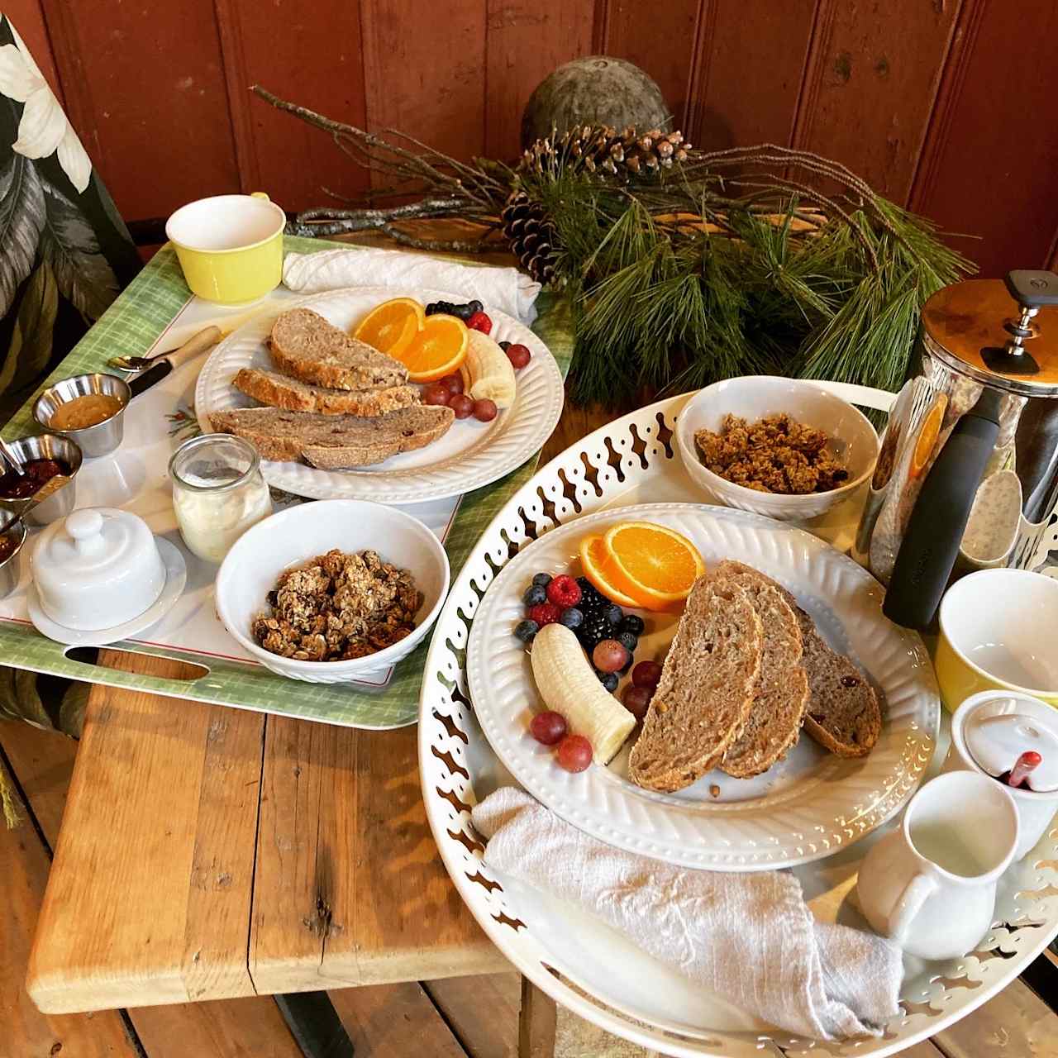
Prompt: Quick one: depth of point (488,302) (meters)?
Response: It's 1.204 m away.

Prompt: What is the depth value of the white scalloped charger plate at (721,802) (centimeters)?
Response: Maybe 85.8 cm.

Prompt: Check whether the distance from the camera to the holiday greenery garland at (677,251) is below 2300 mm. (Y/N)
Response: Y.

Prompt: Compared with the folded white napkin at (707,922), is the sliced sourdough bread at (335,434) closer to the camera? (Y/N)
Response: N.

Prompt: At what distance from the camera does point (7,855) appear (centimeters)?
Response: The camera is 135.3 cm from point (7,855).

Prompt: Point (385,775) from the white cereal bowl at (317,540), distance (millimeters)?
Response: Just about 165 mm.

